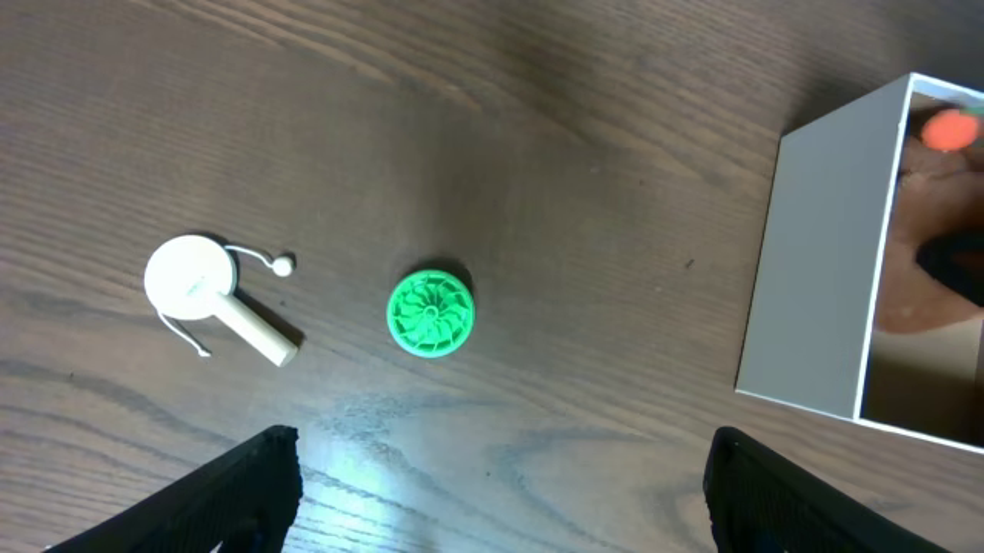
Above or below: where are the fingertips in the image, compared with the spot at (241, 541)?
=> above
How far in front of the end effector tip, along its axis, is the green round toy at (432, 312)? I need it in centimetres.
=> approximately 18.7 cm
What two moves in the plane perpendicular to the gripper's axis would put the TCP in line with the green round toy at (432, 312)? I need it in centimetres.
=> left 3.7 cm, down 7.7 cm
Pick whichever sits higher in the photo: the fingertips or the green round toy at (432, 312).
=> the green round toy at (432, 312)
